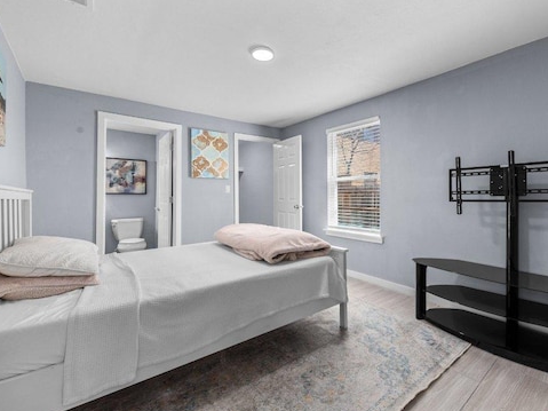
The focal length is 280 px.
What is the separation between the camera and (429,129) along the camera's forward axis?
281 cm

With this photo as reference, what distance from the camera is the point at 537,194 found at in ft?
6.75

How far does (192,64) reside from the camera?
8.75 ft

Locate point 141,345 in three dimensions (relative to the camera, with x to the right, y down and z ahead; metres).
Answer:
(-0.61, 0.65, 1.40)

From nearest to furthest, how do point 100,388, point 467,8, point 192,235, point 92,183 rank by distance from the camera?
point 100,388, point 467,8, point 92,183, point 192,235

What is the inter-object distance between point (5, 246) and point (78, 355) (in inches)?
38.9

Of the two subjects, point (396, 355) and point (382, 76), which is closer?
point (396, 355)

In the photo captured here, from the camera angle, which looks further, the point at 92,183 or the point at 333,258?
the point at 92,183

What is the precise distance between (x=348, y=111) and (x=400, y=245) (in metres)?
1.91

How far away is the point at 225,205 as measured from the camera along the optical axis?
4558mm

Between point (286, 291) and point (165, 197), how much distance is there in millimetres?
3074

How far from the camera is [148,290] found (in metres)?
1.57

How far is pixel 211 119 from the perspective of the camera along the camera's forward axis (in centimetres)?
436

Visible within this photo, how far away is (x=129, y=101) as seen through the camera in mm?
3748

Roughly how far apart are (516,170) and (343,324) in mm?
1810

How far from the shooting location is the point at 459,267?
7.41ft

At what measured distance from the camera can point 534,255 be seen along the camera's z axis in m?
2.08

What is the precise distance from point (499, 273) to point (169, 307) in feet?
7.84

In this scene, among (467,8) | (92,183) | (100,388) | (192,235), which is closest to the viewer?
(100,388)

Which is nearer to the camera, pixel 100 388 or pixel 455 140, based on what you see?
pixel 100 388

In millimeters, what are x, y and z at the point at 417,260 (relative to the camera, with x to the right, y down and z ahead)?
(1298, 490, 2458)

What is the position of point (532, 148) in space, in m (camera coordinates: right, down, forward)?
(2.09, -0.46, 2.09)

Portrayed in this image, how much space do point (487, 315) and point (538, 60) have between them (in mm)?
2149
